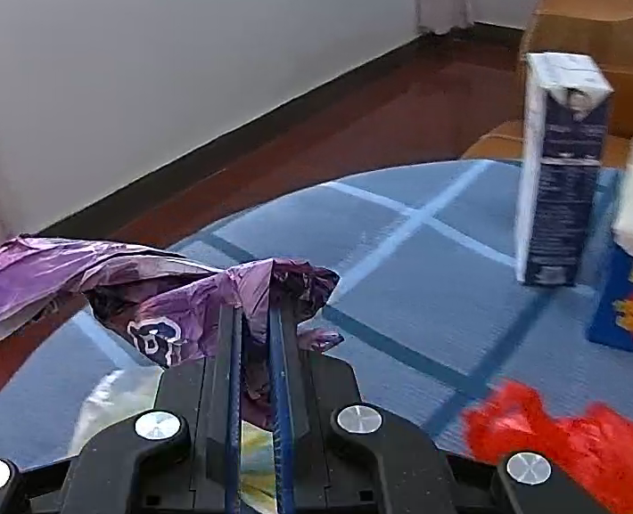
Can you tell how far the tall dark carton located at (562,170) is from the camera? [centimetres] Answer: About 28.0 centimetres
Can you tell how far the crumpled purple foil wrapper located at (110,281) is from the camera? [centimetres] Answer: About 12.3 centimetres
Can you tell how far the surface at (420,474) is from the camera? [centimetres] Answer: About 6.9 centimetres
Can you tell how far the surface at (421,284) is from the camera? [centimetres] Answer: About 34.1 centimetres
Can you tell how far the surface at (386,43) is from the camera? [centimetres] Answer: About 221.8 centimetres
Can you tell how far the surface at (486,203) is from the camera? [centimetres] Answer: About 39.5 centimetres
